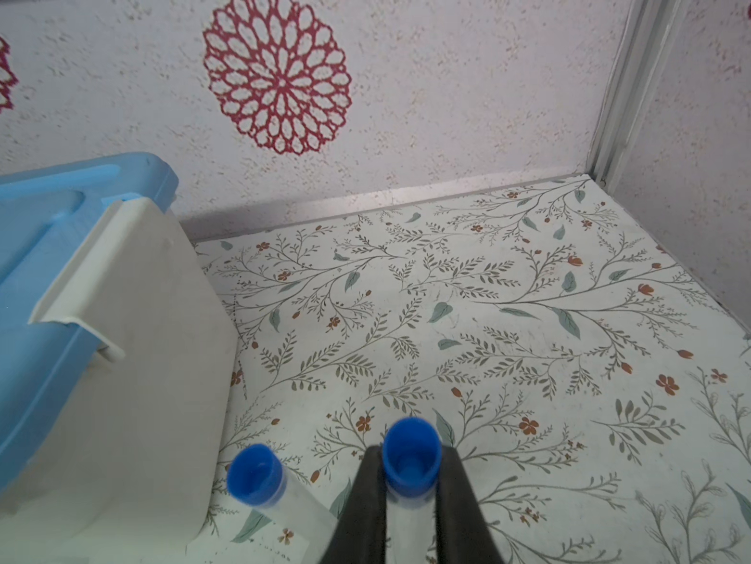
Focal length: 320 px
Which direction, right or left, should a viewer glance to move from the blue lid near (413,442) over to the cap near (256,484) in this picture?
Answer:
left
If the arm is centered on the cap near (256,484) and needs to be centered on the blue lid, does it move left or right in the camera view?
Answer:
right
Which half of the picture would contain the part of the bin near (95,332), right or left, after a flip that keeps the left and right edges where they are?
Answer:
left
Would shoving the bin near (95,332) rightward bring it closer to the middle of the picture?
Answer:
yes
